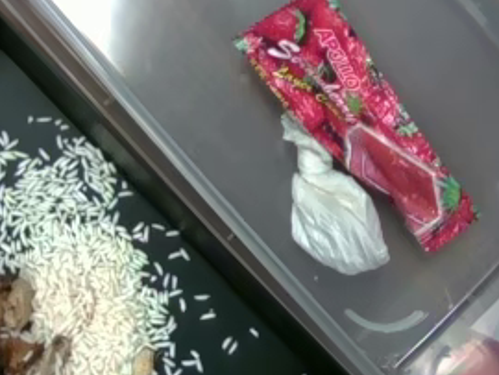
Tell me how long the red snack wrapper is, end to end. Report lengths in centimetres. 13.4
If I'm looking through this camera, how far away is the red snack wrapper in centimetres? 28.0
